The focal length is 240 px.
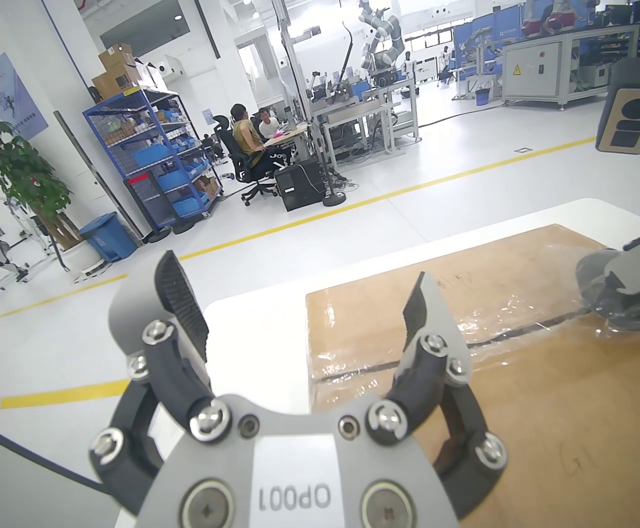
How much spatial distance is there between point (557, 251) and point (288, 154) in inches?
126.30

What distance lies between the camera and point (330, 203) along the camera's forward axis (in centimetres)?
250.3

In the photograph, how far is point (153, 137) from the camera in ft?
9.836

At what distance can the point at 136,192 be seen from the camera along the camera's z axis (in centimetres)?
298.8

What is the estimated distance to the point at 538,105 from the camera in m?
3.173

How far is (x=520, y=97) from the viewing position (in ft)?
10.372

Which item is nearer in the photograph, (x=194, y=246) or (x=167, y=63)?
(x=194, y=246)

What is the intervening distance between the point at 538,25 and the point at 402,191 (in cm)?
334.0

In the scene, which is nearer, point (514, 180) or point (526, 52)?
point (514, 180)

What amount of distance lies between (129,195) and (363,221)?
2968 mm

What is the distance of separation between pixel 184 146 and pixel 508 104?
16.569ft

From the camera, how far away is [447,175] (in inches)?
88.68

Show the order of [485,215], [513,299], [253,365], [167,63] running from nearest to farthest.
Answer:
[513,299] → [253,365] → [485,215] → [167,63]

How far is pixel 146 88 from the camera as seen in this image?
271.4 cm

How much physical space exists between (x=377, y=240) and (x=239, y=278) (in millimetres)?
1112

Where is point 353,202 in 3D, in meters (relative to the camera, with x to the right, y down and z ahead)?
(0.500, -0.579, 2.403)

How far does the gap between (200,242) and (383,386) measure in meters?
2.946

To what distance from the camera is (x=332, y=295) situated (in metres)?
0.279

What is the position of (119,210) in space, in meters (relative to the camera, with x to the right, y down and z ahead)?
(-2.314, -0.618, 2.906)

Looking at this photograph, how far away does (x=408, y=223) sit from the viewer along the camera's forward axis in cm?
181.5

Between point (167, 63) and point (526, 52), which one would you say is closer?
point (526, 52)

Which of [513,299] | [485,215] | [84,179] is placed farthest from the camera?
[84,179]

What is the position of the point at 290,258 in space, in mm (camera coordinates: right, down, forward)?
(-107, -12, 1930)
